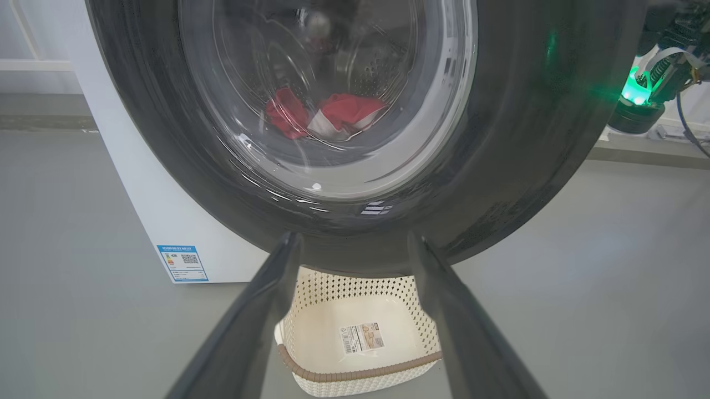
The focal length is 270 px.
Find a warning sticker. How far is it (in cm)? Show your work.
Position in the image: (361, 336)
Edges: (342, 341), (380, 334)
Apparent span = sqrt((380 - 342)**2 + (341 - 334)**2) = 39 px
Actual span ~ 7.4 cm
Depth = focal length * actual span / apparent span = 270 * 7.4 / 39 = 51.2 cm
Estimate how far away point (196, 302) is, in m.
0.544
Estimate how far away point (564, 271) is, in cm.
67.9
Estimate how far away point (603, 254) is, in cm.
73.9
